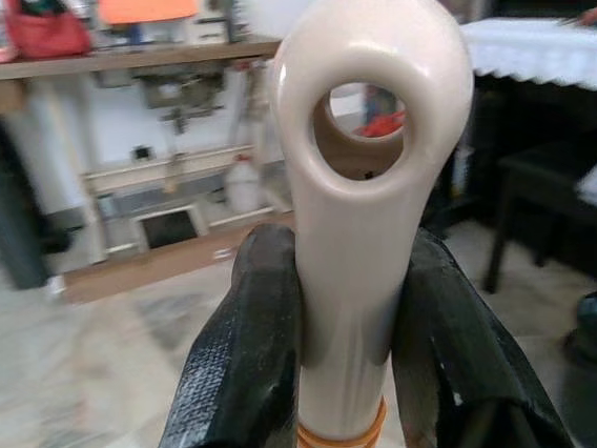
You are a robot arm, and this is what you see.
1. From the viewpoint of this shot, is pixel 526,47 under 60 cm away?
No
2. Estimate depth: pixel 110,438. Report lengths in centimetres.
92.5 cm
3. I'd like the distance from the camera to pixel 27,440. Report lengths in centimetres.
93.6 cm
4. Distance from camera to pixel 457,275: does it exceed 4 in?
No
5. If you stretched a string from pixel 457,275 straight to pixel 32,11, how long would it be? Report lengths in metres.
1.389 m
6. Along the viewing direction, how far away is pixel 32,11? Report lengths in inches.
44.4 in
